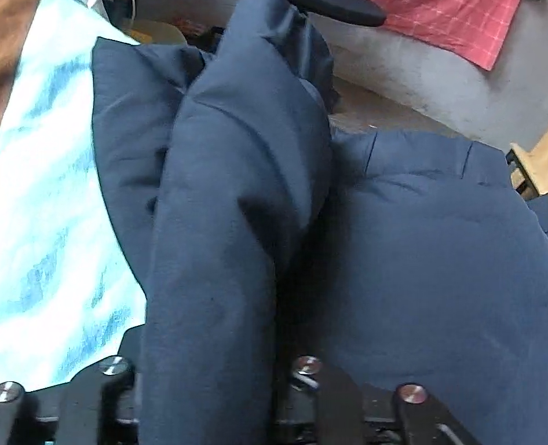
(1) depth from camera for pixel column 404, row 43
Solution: Estimated at 157 cm.
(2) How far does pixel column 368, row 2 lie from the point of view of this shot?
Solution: Close to 106 cm.
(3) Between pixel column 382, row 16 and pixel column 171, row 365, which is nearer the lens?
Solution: pixel column 171, row 365
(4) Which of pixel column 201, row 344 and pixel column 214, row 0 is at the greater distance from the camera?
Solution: It's pixel column 214, row 0.
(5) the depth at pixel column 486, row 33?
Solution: I'd say 147 cm.
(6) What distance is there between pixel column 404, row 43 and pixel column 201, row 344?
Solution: roughly 190 cm
